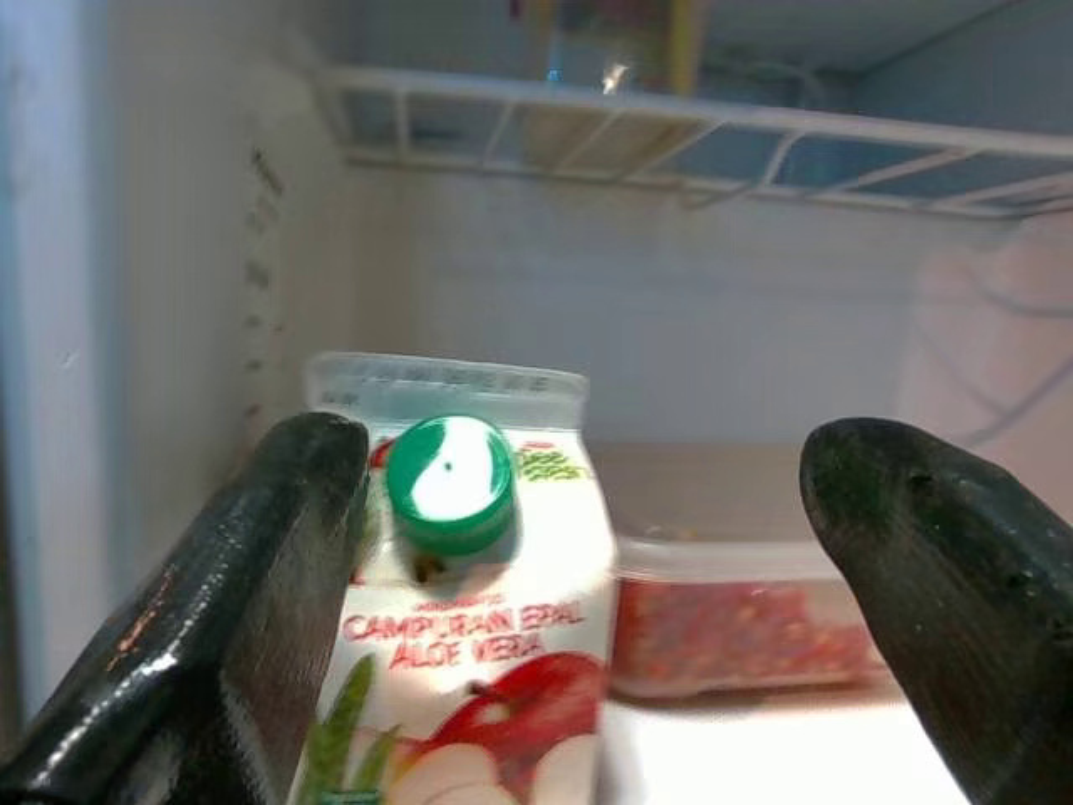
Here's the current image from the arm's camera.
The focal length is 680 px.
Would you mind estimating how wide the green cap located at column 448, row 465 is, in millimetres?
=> 23 mm wide.
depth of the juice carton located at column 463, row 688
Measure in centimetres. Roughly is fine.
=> 13 cm from the camera.
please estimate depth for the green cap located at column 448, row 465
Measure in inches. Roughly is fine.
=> 5 in, roughly.
